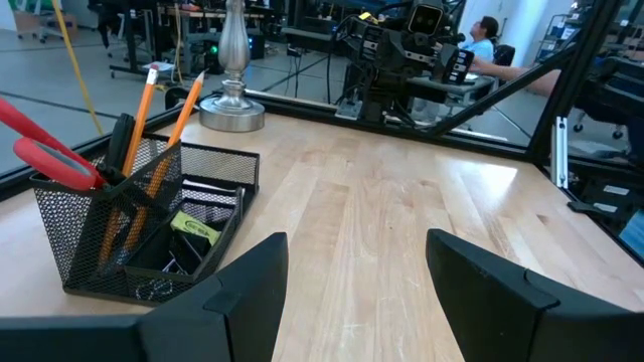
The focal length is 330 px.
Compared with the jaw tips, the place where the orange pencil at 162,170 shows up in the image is higher.
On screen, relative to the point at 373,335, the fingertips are higher.
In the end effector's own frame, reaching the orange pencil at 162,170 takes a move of 162 mm to the left, 35 mm down and 191 mm forward.
